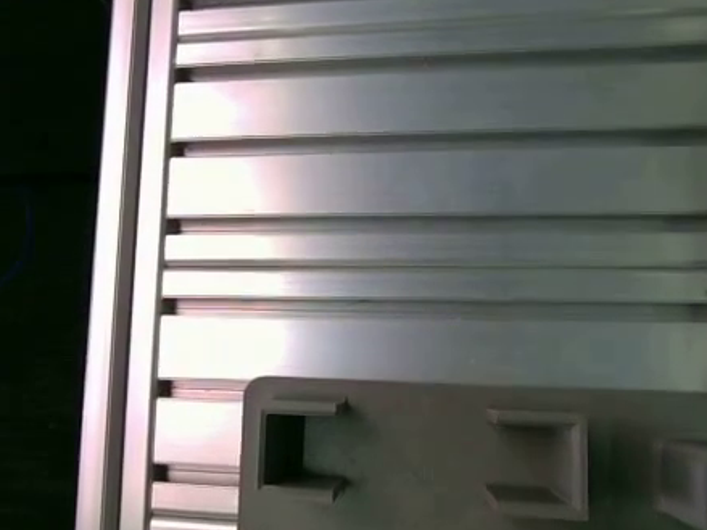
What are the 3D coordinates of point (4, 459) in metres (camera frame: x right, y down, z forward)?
(-0.686, 0.382, 1.183)

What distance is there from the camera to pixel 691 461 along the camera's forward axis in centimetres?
26.1

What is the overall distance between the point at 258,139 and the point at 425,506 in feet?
0.604

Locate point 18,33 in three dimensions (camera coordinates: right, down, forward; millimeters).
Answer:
(-692, -480, 1284)

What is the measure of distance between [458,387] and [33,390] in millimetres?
1154

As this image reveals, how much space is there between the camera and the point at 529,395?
0.951 ft

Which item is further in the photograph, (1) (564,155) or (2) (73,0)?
(2) (73,0)

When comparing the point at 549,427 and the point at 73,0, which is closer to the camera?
the point at 549,427

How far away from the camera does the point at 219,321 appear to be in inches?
11.33

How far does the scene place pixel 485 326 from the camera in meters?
0.292

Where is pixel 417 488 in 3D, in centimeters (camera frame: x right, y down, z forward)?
(2.9, 10.0, 28.3)

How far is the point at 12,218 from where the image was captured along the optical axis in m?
1.233

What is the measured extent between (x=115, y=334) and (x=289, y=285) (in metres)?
0.084

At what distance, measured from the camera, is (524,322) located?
293 millimetres

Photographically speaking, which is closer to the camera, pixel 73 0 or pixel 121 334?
pixel 121 334

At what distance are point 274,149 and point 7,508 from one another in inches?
47.58

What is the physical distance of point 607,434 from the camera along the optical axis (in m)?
0.290

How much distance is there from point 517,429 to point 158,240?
0.608 ft

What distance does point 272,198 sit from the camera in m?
0.293

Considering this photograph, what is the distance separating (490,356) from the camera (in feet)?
0.956

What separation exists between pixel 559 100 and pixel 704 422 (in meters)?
0.160
